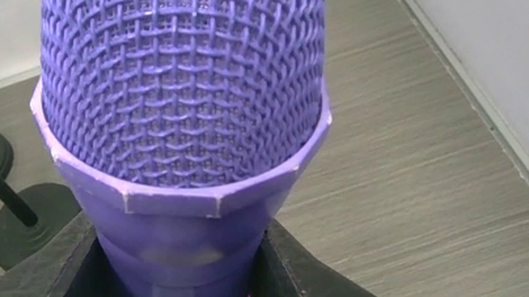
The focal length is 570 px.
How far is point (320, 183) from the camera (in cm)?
57.0
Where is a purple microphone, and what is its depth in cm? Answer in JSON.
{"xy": [181, 106], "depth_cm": 7.9}
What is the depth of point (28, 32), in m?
0.77
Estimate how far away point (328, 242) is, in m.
0.53
